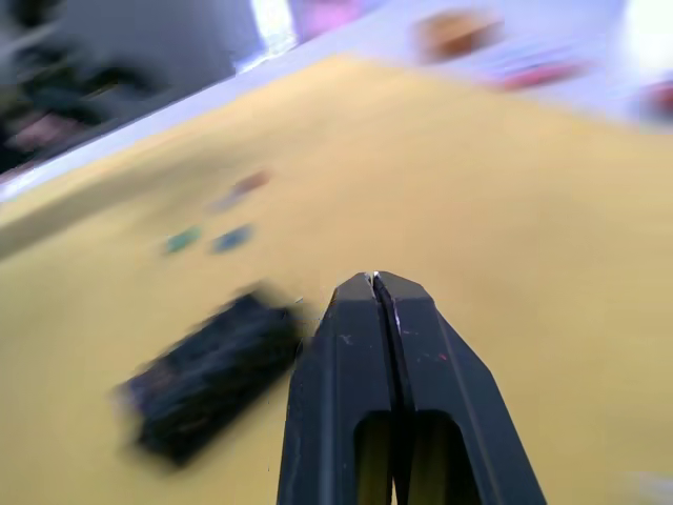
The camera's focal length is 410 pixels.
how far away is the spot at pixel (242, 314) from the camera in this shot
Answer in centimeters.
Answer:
22.2 cm or so.
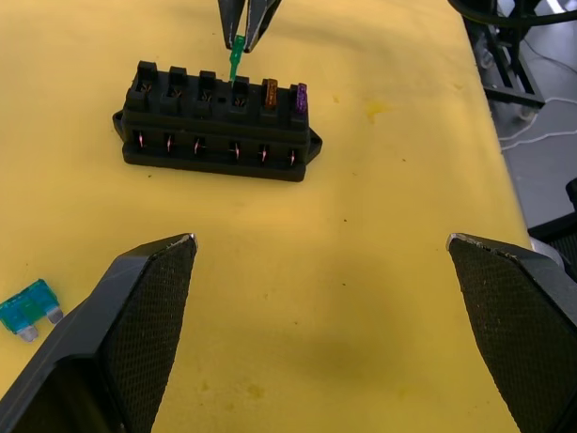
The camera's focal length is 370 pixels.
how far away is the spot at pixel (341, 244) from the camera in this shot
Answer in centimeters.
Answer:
18.4 cm or so.
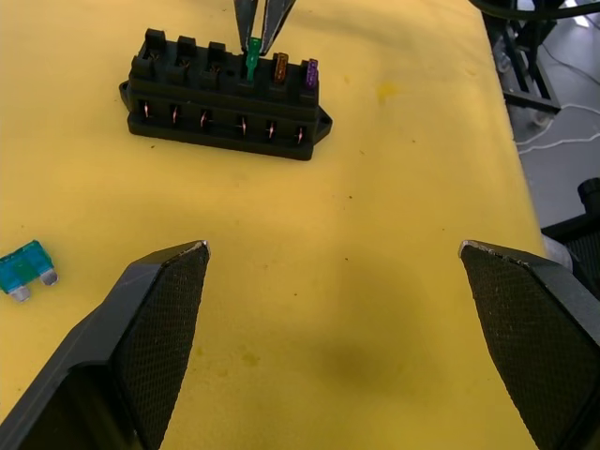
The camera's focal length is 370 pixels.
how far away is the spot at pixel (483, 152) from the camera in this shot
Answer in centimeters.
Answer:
23.5 cm or so.
